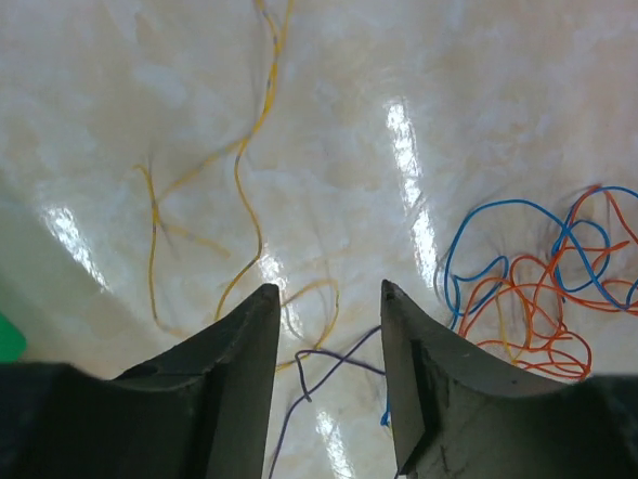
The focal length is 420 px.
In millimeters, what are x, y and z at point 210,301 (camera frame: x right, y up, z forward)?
(-60, -35, 237)

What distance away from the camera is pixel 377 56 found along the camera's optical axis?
0.708 ft

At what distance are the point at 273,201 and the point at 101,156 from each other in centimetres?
8.7

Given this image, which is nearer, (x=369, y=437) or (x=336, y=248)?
(x=336, y=248)

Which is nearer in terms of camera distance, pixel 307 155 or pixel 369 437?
pixel 307 155

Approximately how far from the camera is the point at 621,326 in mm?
296

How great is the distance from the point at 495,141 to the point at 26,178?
9.68 inches

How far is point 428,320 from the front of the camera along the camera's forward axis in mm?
106

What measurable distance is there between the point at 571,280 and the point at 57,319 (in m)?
0.311

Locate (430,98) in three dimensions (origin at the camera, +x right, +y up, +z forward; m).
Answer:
(0.060, 0.076, 0.226)

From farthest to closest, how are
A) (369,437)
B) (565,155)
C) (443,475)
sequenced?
(369,437), (565,155), (443,475)

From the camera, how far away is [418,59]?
219 mm

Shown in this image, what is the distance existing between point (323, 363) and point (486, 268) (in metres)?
0.118

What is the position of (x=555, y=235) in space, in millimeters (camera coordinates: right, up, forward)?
(150, 2, 265)

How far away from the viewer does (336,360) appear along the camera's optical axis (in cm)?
26.3

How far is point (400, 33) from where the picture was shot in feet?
0.702

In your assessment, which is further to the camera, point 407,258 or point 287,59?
point 407,258

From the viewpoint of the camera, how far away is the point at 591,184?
0.259m

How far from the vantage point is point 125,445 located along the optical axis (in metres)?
0.045

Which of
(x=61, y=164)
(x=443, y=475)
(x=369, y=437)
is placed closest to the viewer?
(x=443, y=475)

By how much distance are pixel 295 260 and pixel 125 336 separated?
0.337ft

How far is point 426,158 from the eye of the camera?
23.6cm

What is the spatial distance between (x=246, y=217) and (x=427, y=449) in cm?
17.2
